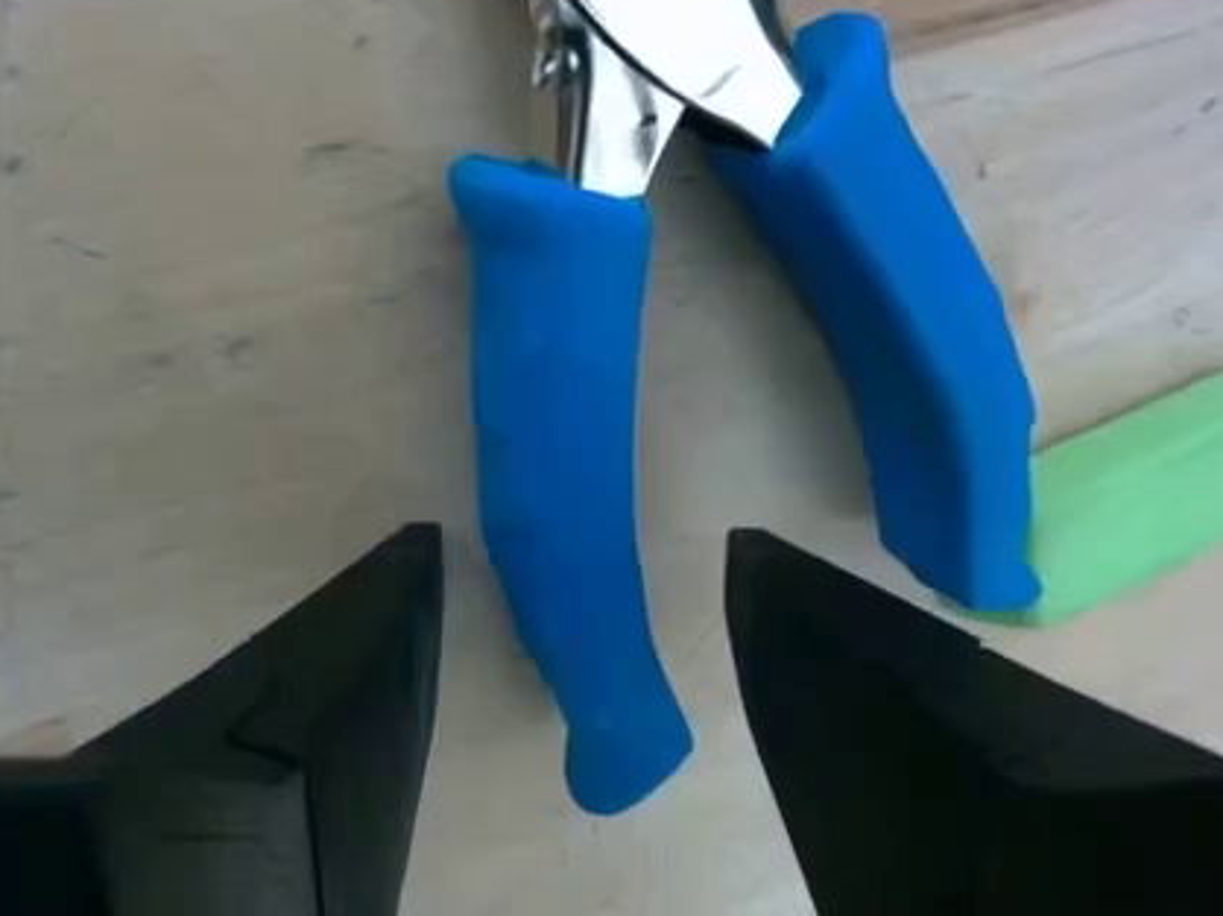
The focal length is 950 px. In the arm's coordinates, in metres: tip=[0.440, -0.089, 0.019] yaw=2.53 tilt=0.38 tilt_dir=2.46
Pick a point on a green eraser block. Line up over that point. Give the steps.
Green eraser block: at (1177, 484)
Where the gripper would land: (584, 563)
Error right in the image ≈ 0.086 m
Error up in the image ≈ -0.001 m
Image right, in the arm's axes = (cos(yaw), sin(yaw)) = (cos(2.53), sin(2.53)) = (-0.819, 0.574)
Image up, in the arm's axes = (-sin(yaw), cos(yaw)) = (-0.574, -0.819)
Move = error right × image right + error up × image up = 0.086 × (-0.819, 0.574) + (-0.001) × (-0.574, -0.819) = (-0.070, 0.050) m
Target = tip + move = (0.440, -0.089) + (-0.070, 0.050) = (0.370, -0.039) m
Distance to move = √((-0.070)² + 0.050²) = 0.086 m
Lined up before moving (within 0.02 m)? 0.086 ≥ 0.02, so no
